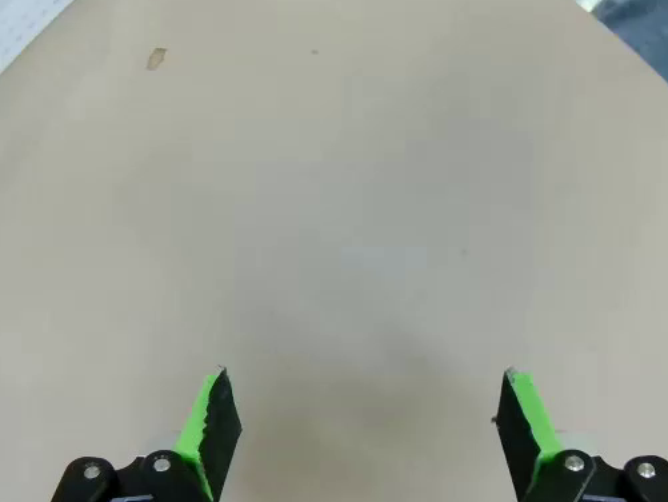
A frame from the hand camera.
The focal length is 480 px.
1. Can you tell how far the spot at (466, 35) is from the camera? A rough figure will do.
Roughly 11 inches.
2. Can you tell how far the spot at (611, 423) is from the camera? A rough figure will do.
Roughly 10 inches.
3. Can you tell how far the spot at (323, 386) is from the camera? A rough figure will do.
Roughly 10 inches.
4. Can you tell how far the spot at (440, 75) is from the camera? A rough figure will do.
Roughly 11 inches.
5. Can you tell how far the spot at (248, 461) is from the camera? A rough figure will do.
Roughly 9 inches.
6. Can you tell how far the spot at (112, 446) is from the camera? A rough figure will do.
Roughly 9 inches.
